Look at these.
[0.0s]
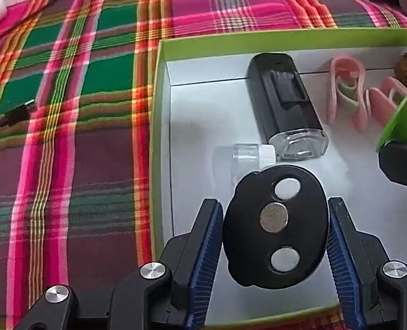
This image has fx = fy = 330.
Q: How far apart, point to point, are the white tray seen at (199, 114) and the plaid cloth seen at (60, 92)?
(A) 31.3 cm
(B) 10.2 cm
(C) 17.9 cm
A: B
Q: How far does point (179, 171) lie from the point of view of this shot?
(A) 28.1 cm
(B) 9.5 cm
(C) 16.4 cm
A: C
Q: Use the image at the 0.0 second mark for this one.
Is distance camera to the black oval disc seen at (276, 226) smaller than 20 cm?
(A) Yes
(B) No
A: A
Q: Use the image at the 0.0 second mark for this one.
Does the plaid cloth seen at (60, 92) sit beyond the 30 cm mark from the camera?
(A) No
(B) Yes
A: A
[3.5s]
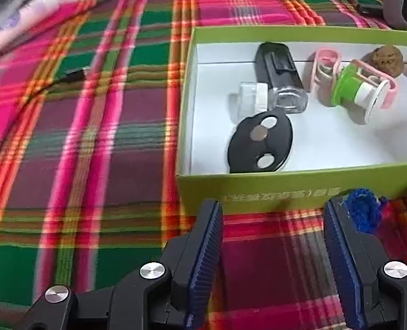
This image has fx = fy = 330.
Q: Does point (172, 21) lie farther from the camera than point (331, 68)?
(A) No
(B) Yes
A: B
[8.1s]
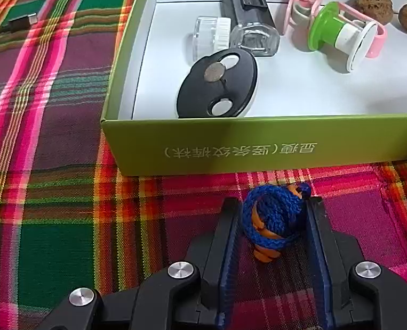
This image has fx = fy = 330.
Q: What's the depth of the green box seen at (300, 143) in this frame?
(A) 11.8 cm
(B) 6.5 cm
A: A
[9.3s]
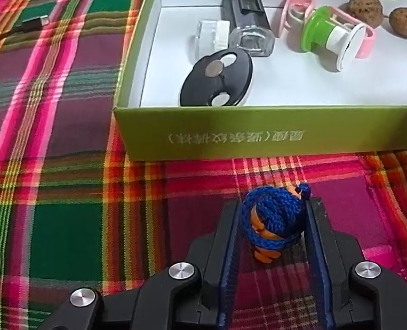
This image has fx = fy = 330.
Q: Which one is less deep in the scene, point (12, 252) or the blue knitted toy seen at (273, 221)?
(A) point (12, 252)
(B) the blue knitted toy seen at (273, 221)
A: B
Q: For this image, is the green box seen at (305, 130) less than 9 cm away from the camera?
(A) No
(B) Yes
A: A
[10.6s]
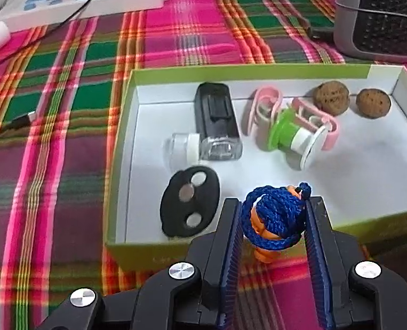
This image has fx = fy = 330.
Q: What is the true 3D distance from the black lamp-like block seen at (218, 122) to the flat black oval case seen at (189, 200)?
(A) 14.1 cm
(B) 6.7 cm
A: B
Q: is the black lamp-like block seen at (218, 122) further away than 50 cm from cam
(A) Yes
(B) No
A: B
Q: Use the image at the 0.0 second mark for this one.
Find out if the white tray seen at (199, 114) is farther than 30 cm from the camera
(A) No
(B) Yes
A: A
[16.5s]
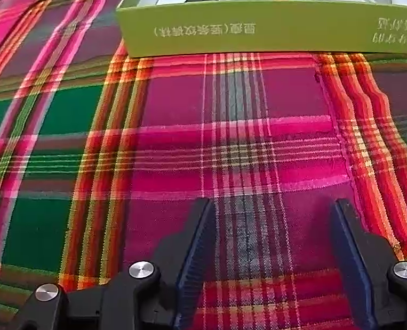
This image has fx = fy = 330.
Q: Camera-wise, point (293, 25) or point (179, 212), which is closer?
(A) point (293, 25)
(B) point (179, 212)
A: B
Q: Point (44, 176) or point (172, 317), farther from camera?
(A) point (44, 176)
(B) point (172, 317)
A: A
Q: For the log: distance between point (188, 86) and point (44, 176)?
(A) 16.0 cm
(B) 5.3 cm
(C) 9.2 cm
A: C
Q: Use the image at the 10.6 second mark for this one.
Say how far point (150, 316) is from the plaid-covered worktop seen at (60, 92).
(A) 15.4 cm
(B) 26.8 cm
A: B
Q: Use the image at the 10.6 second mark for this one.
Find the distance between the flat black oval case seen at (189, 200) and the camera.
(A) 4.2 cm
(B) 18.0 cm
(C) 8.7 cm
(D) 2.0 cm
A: B
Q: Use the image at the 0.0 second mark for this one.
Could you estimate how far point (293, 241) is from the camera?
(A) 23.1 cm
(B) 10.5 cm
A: B
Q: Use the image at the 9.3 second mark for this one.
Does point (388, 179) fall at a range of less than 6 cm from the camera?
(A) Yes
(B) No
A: B
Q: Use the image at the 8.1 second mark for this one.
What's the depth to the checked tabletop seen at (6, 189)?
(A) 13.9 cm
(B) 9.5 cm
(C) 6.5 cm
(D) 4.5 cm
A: A
